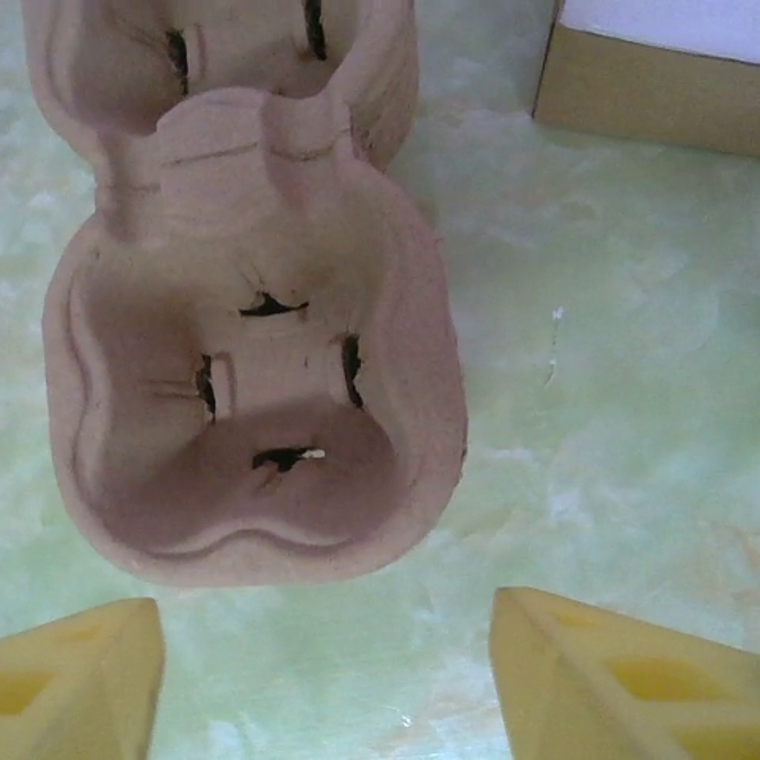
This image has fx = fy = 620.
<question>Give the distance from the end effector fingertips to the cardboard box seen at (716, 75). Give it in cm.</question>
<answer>~17.8 cm</answer>
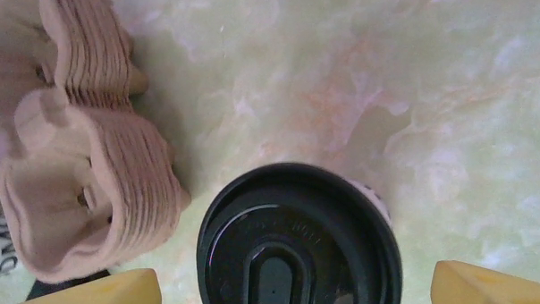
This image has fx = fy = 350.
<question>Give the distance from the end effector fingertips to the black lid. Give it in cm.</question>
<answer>~3.3 cm</answer>
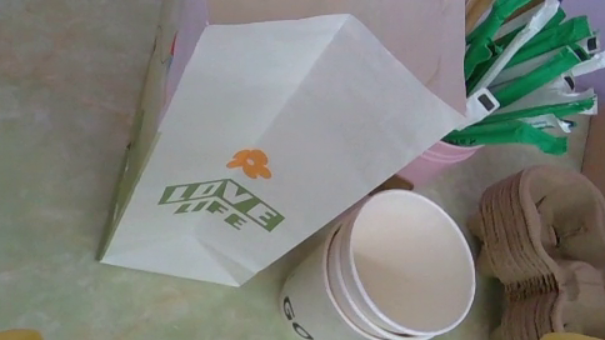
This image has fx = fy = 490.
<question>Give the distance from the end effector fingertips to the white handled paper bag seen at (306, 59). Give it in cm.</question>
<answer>~11.3 cm</answer>
